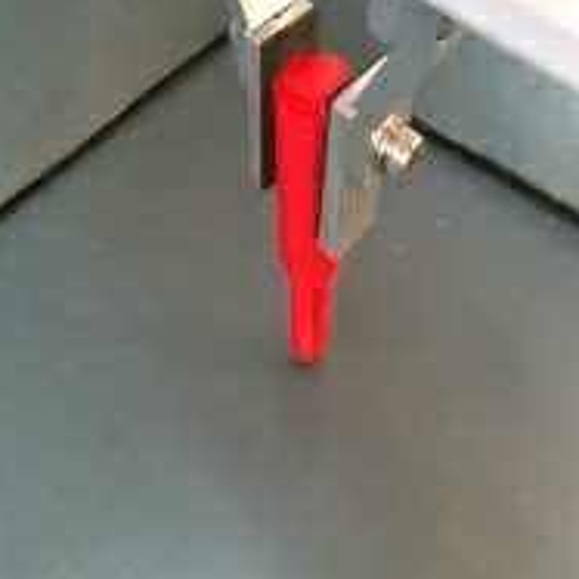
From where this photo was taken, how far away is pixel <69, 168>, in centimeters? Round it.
27 centimetres

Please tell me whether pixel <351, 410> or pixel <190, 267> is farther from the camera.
Pixel <190, 267>

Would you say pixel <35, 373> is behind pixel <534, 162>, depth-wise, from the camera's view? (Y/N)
N

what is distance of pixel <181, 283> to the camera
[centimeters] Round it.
23 centimetres

